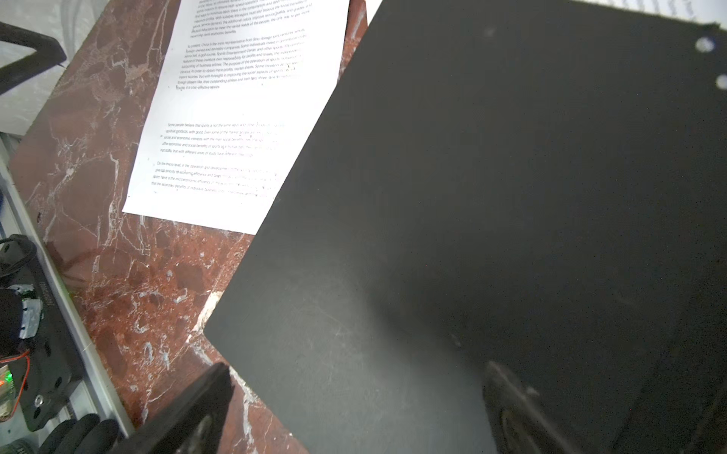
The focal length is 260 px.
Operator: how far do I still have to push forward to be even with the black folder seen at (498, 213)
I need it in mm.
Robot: 76 millimeters
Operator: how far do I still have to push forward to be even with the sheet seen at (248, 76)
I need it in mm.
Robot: 205 millimeters
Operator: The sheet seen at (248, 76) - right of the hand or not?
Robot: no
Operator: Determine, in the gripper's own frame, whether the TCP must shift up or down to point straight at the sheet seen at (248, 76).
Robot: up
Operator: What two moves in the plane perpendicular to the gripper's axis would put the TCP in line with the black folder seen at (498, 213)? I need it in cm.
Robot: 9 centimeters right / 3 centimeters up
